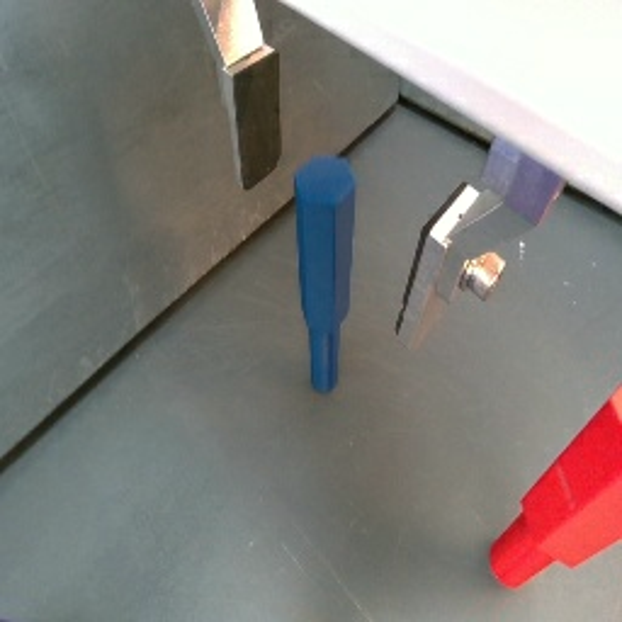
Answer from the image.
In the real scene, the spot at (144,285) and the spot at (431,351) are separated by 169 millimetres, point to point.
Of the spot at (144,285) and the spot at (431,547), the camera is closer to the spot at (431,547).
Measured from the camera, the spot at (266,397) is 209 millimetres away.
The estimated depth of the spot at (69,171) from the camera is 204 millimetres.
Subtracting the depth of the spot at (47,224) from that of the spot at (173,297) gives 33 millimetres.
The distance from the camera to the spot at (431,351) is 218 millimetres.
